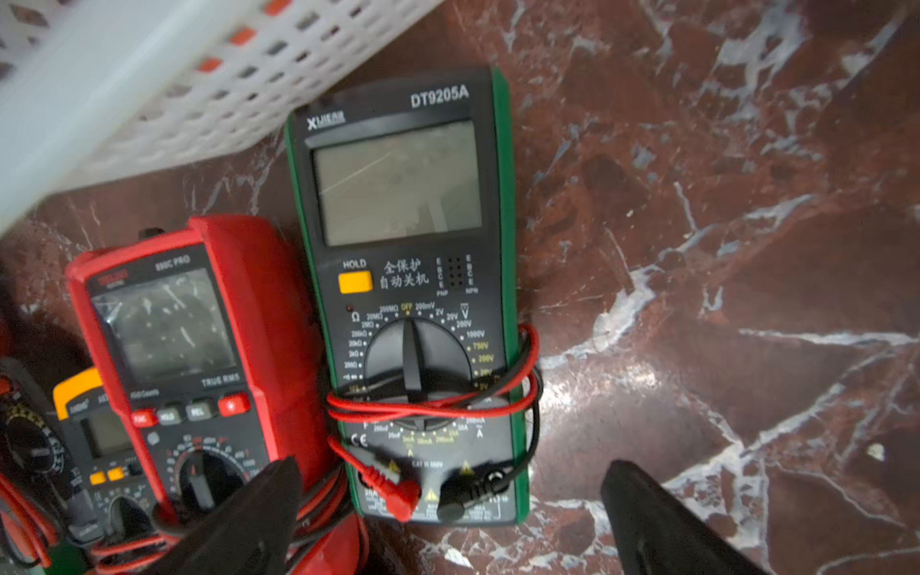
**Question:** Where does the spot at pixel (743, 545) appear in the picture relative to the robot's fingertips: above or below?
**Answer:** below

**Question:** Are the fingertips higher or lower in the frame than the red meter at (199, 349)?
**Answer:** lower

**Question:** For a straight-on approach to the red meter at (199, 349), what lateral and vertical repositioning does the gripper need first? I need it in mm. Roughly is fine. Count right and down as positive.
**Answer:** (-100, -10)

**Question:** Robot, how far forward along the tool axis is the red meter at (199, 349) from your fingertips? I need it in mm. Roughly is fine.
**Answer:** 42

